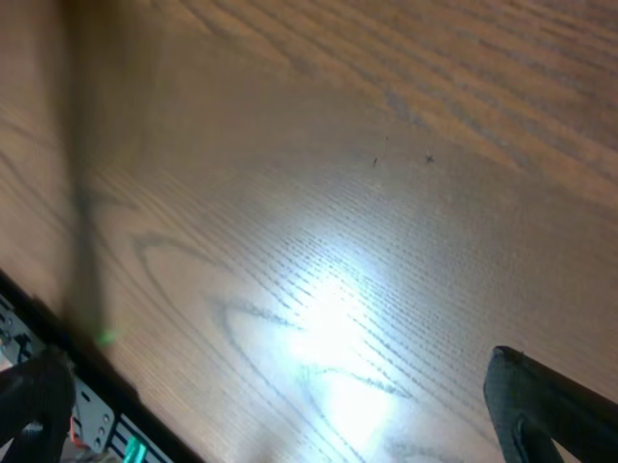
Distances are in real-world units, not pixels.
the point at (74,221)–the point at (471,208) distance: 0.411 m.
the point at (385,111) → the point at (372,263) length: 0.112 m.
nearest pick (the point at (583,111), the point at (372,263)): The point at (583,111).
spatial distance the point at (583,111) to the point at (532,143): 0.031 m.
